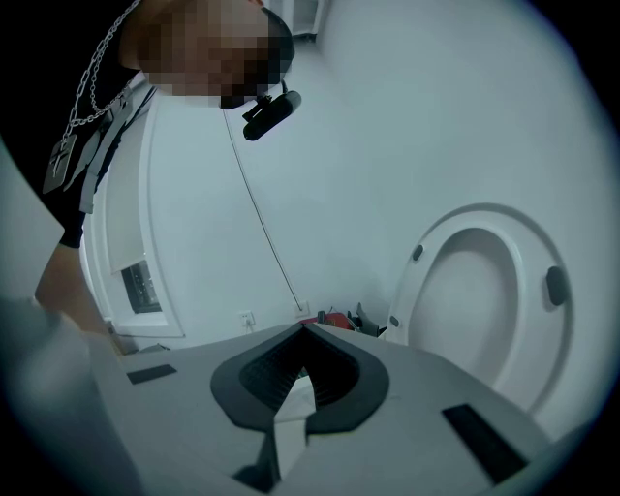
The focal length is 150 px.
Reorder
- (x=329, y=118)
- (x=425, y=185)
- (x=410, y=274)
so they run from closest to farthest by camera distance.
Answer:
(x=410, y=274) → (x=425, y=185) → (x=329, y=118)

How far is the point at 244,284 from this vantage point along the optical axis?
0.77 metres

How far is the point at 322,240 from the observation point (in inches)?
31.10

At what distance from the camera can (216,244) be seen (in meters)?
0.73

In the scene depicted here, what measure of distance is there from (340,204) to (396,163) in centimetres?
41.7

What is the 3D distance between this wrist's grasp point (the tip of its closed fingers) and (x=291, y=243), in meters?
0.68

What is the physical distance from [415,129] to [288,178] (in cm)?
72.5

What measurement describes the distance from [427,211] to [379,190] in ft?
0.98

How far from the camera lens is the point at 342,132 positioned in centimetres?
72.8

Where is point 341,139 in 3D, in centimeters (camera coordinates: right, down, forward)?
(19.1, -64.8, 73.4)

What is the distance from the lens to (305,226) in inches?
30.42

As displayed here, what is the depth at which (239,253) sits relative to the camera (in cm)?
75.2

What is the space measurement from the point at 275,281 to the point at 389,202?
0.80m

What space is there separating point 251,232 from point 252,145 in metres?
0.49

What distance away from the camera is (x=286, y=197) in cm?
74.5

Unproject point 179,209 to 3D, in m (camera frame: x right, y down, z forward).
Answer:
(-0.766, -0.238, 0.685)

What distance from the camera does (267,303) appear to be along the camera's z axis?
79.5 cm

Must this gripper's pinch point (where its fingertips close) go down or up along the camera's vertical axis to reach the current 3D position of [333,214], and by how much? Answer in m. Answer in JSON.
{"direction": "up", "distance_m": 0.246}

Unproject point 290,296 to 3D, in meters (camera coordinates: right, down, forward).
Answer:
(-0.107, 0.268, 0.804)

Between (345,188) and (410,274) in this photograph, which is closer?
(410,274)

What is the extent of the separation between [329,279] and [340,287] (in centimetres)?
8.3

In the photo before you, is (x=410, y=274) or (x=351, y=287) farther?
(x=351, y=287)

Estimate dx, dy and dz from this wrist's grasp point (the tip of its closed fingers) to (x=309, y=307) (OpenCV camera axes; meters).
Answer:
(0.010, 0.285, 0.714)

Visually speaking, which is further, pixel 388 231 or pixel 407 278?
pixel 388 231

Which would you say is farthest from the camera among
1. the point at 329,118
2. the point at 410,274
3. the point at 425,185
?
the point at 329,118

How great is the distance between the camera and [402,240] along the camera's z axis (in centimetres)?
76.5

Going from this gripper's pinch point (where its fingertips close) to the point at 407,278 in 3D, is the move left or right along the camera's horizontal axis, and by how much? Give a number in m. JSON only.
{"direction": "right", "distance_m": 0.252}
